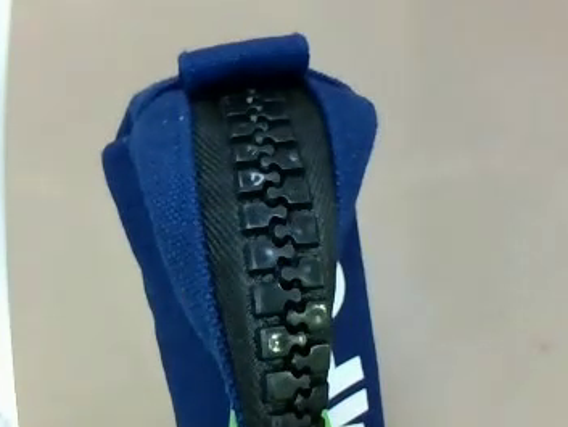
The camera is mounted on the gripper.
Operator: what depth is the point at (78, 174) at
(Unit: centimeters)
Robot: 33.0
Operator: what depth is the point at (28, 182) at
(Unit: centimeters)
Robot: 33.1
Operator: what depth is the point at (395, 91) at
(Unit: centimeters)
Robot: 32.9
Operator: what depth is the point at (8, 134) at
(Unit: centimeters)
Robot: 34.0
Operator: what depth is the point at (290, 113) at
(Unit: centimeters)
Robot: 11.4
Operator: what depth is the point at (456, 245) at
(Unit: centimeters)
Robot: 30.6
